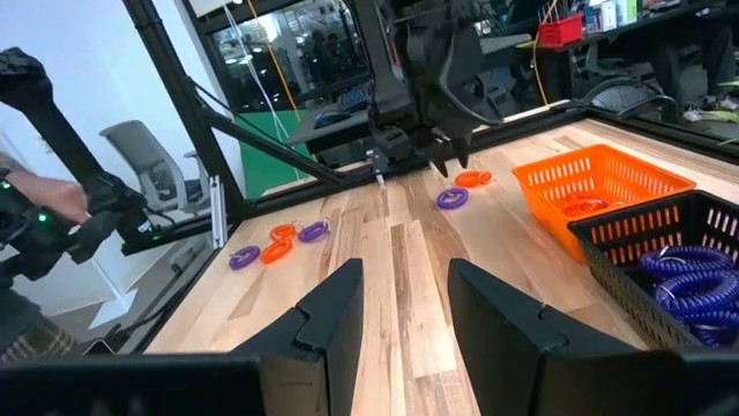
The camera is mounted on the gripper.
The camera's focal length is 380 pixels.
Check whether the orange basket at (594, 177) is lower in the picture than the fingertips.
no

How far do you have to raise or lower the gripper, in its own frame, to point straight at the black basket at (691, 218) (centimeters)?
down by 6.1 cm

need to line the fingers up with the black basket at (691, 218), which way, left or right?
right

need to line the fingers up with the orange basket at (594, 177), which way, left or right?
right

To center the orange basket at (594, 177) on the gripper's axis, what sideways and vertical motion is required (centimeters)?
right by 25.3 cm and down by 6.6 cm

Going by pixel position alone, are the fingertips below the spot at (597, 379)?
no

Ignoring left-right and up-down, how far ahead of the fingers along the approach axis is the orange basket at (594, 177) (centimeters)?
~33.9 cm

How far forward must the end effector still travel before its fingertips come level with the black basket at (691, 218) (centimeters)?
~19.3 cm

